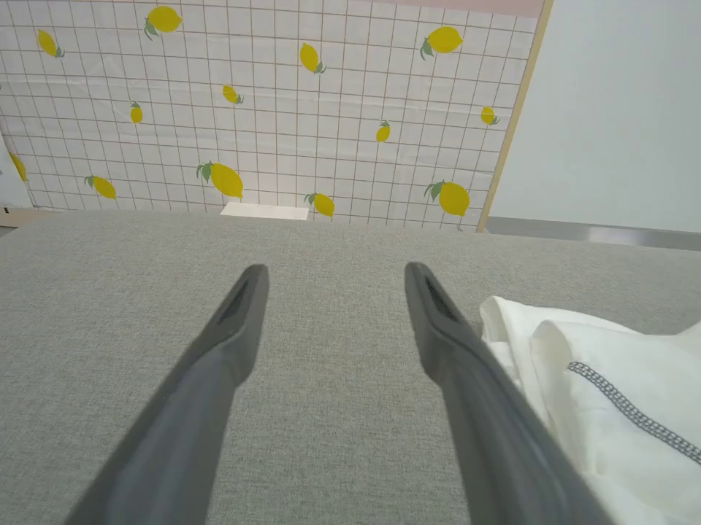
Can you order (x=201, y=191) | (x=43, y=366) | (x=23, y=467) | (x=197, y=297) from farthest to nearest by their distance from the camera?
1. (x=201, y=191)
2. (x=197, y=297)
3. (x=43, y=366)
4. (x=23, y=467)

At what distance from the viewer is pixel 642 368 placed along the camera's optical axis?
0.221 metres

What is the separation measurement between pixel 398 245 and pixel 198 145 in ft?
2.292

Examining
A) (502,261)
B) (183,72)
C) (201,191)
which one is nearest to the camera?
(502,261)

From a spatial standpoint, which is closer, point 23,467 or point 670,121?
point 23,467

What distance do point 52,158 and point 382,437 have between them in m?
1.124

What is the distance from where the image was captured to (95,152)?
2.870 ft

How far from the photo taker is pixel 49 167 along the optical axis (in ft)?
2.935

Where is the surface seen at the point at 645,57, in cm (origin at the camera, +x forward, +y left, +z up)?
(94.5, -77.4, 53.7)

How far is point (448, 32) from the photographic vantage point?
753 millimetres

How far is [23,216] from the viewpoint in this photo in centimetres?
96.7

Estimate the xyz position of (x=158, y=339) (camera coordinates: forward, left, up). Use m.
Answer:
(0.252, 0.139, -0.056)

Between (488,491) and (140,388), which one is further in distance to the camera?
(140,388)

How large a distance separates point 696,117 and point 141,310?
1449mm

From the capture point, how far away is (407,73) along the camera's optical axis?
31.30 inches

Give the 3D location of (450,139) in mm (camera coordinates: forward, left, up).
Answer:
(876, -240, 298)

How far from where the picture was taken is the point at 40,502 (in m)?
0.162

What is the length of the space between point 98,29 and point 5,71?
27.7 centimetres

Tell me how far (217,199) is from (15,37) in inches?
22.84

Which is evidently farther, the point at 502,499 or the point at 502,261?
the point at 502,261

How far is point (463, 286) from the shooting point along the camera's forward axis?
34.1 centimetres

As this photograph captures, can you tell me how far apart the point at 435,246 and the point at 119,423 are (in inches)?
12.94

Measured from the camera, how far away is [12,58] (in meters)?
0.741
